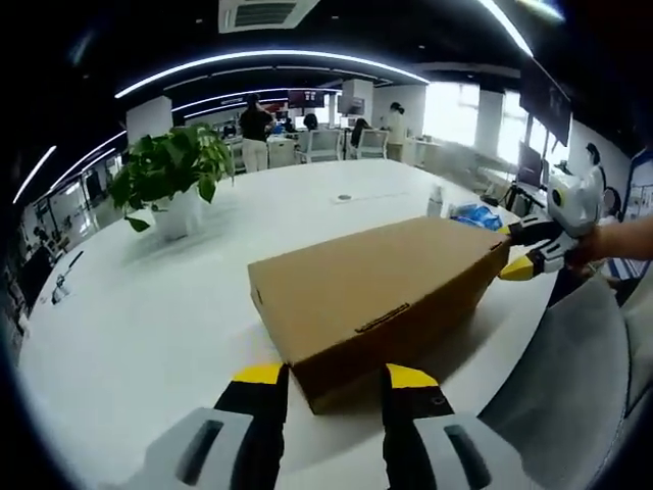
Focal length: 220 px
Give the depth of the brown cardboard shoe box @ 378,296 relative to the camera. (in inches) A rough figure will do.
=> 5 inches
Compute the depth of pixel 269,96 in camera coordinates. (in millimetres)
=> 4658 millimetres
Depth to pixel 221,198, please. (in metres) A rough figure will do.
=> 0.67 metres
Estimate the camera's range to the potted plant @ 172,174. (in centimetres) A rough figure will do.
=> 33 centimetres
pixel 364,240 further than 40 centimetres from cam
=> No
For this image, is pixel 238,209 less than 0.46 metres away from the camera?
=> No
